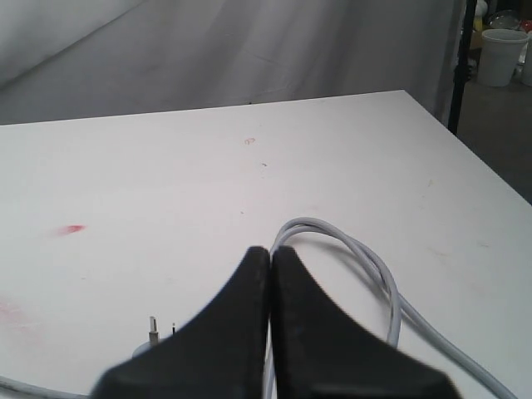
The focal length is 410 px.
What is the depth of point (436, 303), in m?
0.33
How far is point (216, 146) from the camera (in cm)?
56.0
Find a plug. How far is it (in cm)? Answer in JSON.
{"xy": [154, 328], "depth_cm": 27.7}
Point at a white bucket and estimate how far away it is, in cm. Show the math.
Location: (500, 56)
Edges: (499, 86), (505, 29)
Size in the image = sqrt((505 - 499)**2 + (86 - 29)**2) = 57 px
Physical size ~ 34.8 cm
Depth = focal length * physical size / size in the image = 410 * 34.8 / 57 = 250.3 cm
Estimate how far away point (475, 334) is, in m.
0.30
